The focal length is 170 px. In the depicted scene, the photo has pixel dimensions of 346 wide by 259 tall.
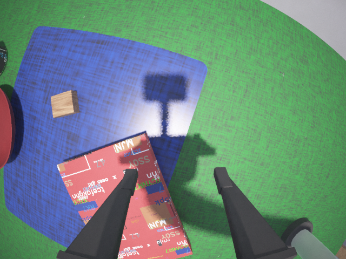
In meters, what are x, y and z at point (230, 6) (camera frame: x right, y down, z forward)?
(0.103, -0.221, 0.246)

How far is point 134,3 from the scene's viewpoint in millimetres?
241

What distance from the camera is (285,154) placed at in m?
0.270

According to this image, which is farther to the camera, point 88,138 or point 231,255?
point 231,255

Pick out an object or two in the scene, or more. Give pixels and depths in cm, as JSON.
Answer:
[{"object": "block", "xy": [65, 104], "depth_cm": 22.8}, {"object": "book", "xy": [146, 206], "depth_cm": 23.9}]

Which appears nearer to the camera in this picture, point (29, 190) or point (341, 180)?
point (29, 190)

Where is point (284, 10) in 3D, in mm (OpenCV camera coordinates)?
(390, -419, 421)

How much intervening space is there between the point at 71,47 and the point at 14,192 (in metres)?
0.332

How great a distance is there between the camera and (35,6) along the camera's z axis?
228 millimetres

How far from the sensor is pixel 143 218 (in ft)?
0.788

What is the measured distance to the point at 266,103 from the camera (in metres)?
0.261

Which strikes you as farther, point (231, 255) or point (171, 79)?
point (231, 255)

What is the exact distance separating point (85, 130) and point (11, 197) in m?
0.281

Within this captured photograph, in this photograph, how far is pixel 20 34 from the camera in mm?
232

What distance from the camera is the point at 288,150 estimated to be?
269 millimetres

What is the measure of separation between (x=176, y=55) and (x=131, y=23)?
9.7 cm

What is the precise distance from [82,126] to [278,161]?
34.0cm

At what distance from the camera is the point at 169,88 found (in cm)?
25.2
